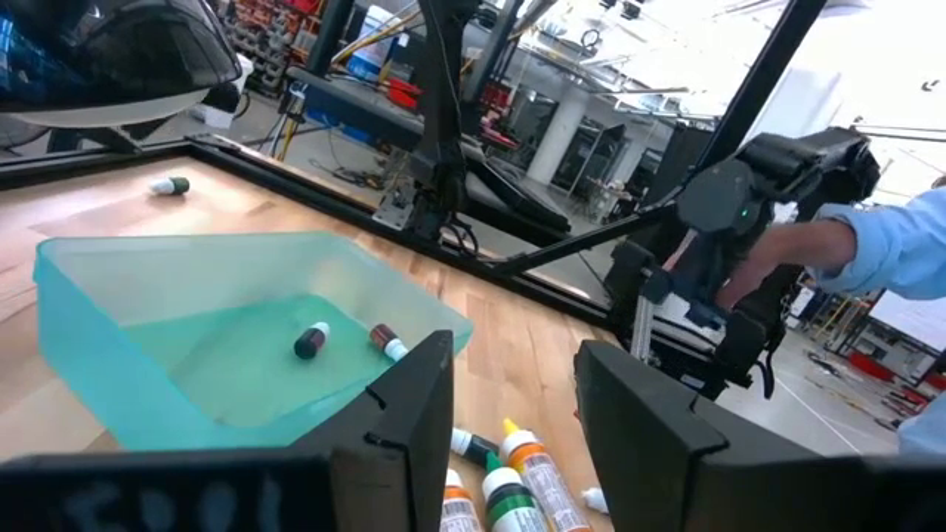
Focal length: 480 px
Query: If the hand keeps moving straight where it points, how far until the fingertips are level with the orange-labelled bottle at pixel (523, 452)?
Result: about 7.0 inches
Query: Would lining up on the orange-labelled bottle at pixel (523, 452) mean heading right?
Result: yep
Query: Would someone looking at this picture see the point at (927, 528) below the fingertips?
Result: yep
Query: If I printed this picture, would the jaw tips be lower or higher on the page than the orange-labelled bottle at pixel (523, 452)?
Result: higher
